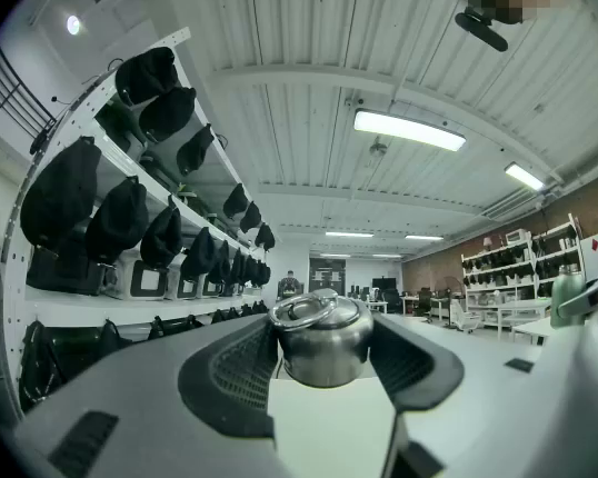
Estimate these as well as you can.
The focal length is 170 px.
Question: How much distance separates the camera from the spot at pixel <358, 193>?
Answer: Roughly 2.84 metres.

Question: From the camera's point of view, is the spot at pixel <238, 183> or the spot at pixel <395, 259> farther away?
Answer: The spot at pixel <395, 259>.

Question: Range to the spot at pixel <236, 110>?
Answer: Roughly 1.58 metres.

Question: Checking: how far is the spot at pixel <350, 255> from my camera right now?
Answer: Roughly 5.08 metres.

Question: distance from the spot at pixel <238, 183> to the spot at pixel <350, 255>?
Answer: Roughly 4.54 metres.

